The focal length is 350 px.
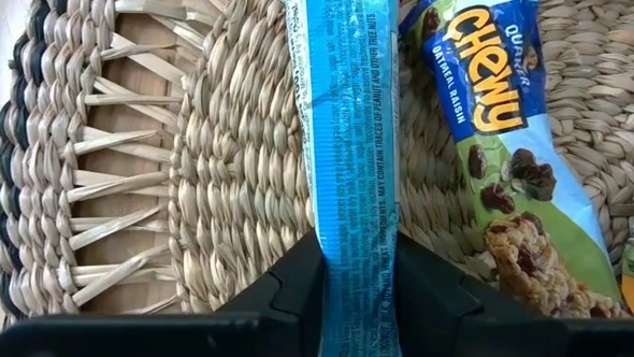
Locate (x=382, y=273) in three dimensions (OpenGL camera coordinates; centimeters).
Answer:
(1.5, -2.3, -8.2)

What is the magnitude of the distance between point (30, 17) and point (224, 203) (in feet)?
0.338

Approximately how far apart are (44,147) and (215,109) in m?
0.064

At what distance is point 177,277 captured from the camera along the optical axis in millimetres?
122

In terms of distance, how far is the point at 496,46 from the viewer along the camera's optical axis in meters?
0.092

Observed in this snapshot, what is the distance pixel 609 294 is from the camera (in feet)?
0.278

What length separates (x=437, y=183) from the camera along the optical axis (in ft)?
0.381

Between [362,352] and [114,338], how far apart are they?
6.6 cm

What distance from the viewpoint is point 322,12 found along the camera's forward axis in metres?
0.076

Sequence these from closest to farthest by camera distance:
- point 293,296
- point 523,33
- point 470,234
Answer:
point 293,296 < point 523,33 < point 470,234

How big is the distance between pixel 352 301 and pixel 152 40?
0.391 feet

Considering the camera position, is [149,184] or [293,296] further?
[149,184]

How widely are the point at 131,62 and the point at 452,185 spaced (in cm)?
12.5

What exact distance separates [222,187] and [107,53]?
0.217 ft

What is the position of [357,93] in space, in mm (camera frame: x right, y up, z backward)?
(9, 19, -77)

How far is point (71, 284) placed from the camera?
12.3 centimetres

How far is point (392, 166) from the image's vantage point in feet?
0.263

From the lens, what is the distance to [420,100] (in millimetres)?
118

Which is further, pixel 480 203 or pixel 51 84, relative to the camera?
pixel 51 84

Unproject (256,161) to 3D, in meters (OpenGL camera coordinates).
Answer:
(-0.022, 0.006, -0.126)

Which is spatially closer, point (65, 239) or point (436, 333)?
point (436, 333)

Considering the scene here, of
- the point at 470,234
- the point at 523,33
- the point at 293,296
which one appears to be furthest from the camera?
the point at 470,234

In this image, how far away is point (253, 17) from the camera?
0.131 meters
